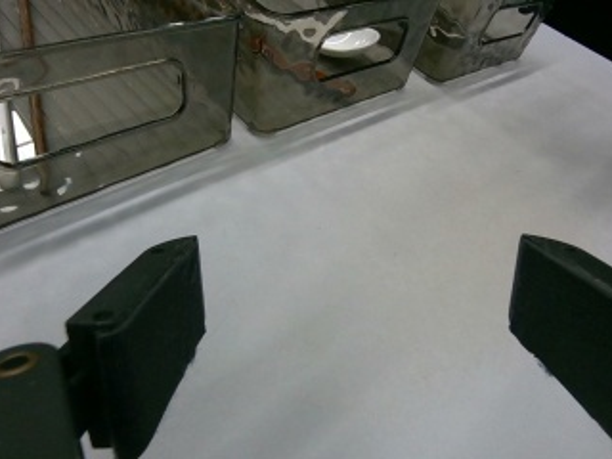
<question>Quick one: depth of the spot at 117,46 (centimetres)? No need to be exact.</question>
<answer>It's roughly 16 cm from the lens.</answer>
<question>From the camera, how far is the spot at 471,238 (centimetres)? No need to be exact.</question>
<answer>Around 24 cm.</answer>
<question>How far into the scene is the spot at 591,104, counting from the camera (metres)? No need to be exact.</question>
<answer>Around 0.39 m.</answer>
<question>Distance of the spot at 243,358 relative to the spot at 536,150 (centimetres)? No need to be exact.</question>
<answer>Close to 28 cm.</answer>
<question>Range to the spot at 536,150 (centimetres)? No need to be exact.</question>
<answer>Its depth is about 32 cm.</answer>
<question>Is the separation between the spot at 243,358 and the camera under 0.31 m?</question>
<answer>yes</answer>
